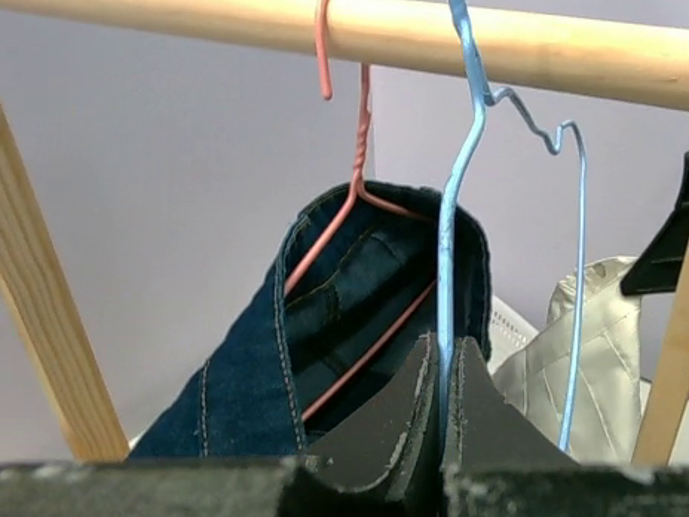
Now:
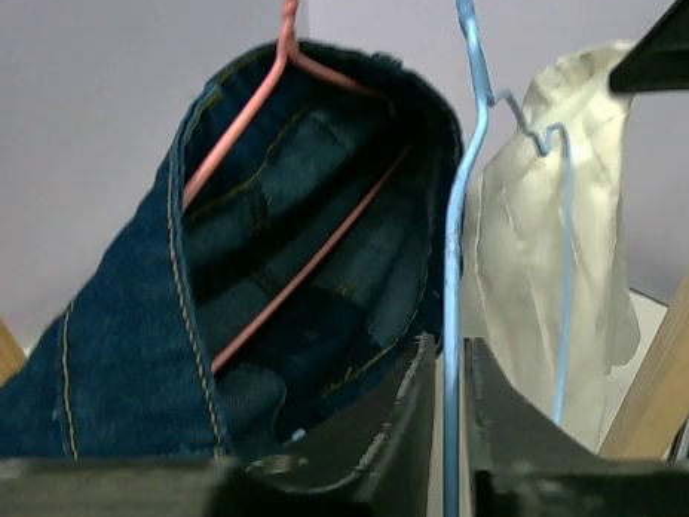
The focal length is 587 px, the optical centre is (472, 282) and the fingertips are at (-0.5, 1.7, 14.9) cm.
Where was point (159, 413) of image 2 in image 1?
[262, 433]
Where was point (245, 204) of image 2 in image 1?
[322, 299]
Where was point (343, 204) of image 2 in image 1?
[397, 305]
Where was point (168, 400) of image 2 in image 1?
[269, 424]
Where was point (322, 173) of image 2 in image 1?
[381, 279]
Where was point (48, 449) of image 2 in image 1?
[189, 454]
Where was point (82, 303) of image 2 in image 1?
[216, 359]
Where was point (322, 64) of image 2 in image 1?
[382, 198]
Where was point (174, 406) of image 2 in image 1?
[272, 428]
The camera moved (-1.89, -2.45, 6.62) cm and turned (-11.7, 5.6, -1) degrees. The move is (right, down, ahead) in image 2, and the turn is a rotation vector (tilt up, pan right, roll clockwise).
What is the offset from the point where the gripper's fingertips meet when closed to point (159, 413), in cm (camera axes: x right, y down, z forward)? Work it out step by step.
Same point in image 1: (262, 433)
Lens distortion: small
Corrected for the turn = (262, 433) rotated by (11.7, -5.6, 1) degrees = (201, 309)
Parallax in y = 309 - 413 = -104 px
Pixels from centre = 309 - 282 = 27 px
Depth = (focal length · move down - pixels from centre · move ahead) / parallax = (587 · (-2.45) - 27 · 6.62) / (-104) = (-1438.15 - 178.74) / (-104) = -1616.89 / (-104) = 15.5 cm
Right of the camera = (x - centre x) · depth / focal length = (159 - 472) · 15.5 / 587 = -8.3 cm
Down from the camera = (y - centre y) · depth / focal length = (413 - 282) · 15.5 / 587 = 3.5 cm
From the fingertips = (right, down, depth) - fingertips = (-8.3, 3.5, 15.5) - (-0.5, 1.7, 14.9) = (-7.8, 1.8, 0.6) cm
Between the fingers? no
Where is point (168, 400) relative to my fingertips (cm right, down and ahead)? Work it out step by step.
Same point in image 1: (269, 424)
Lens distortion: small
Corrected for the turn = (269, 424) rotated by (11.7, -5.6, 1) degrees = (207, 300)
Parallax in y = 300 - 400 = -100 px
Pixels from centre = 300 - 282 = 18 px
Depth = (focal length · move down - pixels from centre · move ahead) / parallax = (587 · (-2.45) - 18 · 6.62) / (-100) = (-1438.15 - 119.16) / (-100) = -1557.31 / (-100) = 15.6 cm
Right of the camera = (x - centre x) · depth / focal length = (168 - 472) · 15.6 / 587 = -8.1 cm
Down from the camera = (y - centre y) · depth / focal length = (400 - 282) · 15.6 / 587 = 3.1 cm
From the fingertips = (right, down, depth) - fingertips = (-8.1, 3.1, 15.6) - (-0.5, 1.7, 14.9) = (-7.6, 1.4, 0.7) cm
Between the fingers? no
